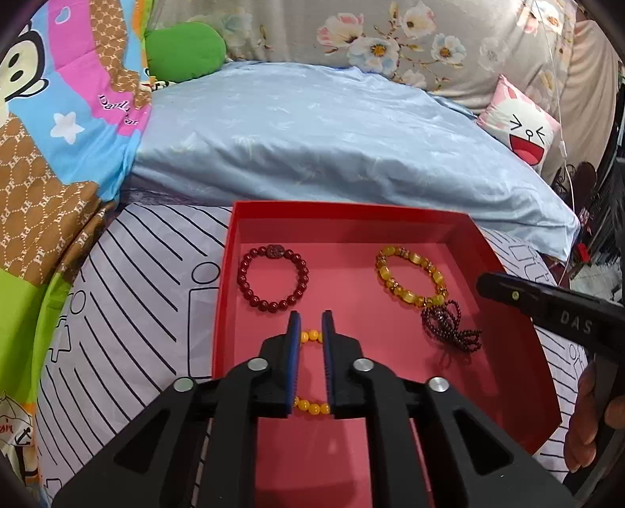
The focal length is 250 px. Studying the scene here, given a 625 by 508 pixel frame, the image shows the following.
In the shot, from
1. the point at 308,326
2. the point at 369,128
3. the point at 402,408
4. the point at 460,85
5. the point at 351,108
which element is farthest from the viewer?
the point at 460,85

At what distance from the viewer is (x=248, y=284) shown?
0.625 feet

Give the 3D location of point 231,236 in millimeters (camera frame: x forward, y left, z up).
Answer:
(170, 58, 13)

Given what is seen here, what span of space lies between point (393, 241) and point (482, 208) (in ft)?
0.91

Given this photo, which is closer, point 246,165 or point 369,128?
point 246,165

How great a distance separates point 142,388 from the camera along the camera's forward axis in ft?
0.40

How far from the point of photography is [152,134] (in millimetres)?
288

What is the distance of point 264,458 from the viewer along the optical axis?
0.11m

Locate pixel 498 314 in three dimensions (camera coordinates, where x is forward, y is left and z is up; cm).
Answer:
(17.9, -17.8, -5.8)

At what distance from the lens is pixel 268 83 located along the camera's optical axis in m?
0.55

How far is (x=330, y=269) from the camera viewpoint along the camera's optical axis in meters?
0.21

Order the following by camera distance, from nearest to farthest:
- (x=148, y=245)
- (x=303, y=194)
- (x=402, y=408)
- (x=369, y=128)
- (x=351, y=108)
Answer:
(x=402, y=408) → (x=148, y=245) → (x=303, y=194) → (x=369, y=128) → (x=351, y=108)

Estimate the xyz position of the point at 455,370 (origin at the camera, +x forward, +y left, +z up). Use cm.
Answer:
(16.1, -11.9, -9.7)

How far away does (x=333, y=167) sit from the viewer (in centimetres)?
31.7

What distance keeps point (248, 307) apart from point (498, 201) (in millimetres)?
469

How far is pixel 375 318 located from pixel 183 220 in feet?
0.70

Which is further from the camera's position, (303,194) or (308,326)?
(303,194)

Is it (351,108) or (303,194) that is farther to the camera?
(351,108)

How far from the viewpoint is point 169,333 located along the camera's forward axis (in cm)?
15.5

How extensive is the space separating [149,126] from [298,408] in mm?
452

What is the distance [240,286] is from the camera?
18.8 centimetres

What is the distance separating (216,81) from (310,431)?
0.82 m

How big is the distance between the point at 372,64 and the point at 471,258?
1.00 m
